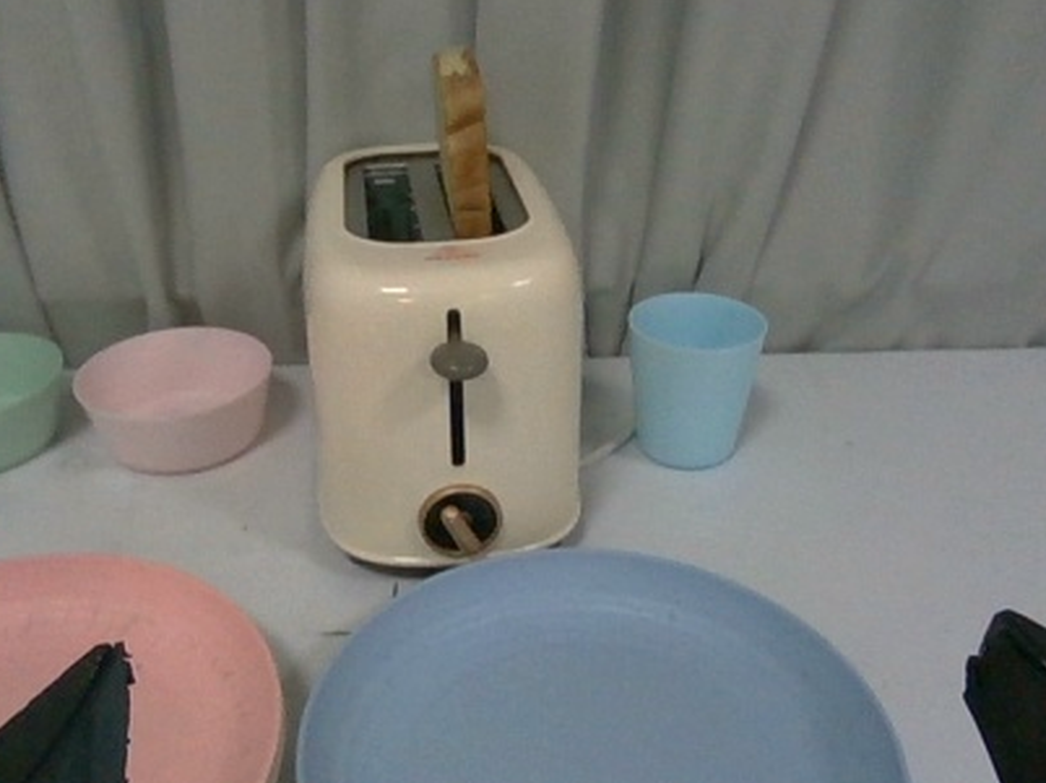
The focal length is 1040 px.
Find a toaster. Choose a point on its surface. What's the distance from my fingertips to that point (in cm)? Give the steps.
Where the fingertips would meet: at (506, 651), depth ≈ 10.0 cm
Toaster: at (443, 342), depth ≈ 45.6 cm
Forward = object depth - fingertip depth = 45.6 - 10.0 = 35.6 cm
Right of the fingertips ≈ 0.0 cm
Down from the fingertips ≈ -5.6 cm
Straight-line distance = sqrt(forward^2 + right^2 + down^2) = sqrt(35.6^2 + 0.0^2 + (-5.6)^2) = 36.0 cm
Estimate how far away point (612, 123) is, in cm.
60.4
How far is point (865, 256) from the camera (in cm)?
65.5
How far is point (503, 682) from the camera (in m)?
0.45
